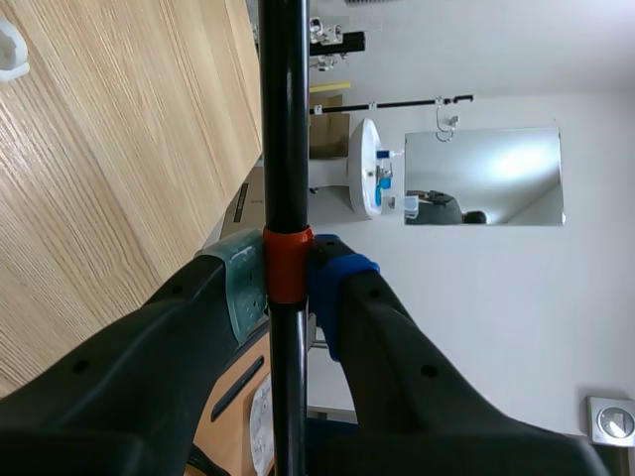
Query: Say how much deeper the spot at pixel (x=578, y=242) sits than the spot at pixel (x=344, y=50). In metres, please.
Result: Depth difference is 0.47 meters.
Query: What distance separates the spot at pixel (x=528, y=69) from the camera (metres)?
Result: The depth is 2.12 meters.
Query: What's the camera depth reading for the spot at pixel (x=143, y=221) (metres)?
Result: Depth: 0.37 meters.
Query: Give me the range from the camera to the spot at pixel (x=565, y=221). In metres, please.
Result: Around 2.28 meters.
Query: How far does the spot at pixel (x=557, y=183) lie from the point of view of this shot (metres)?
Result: I'd say 2.30 meters.
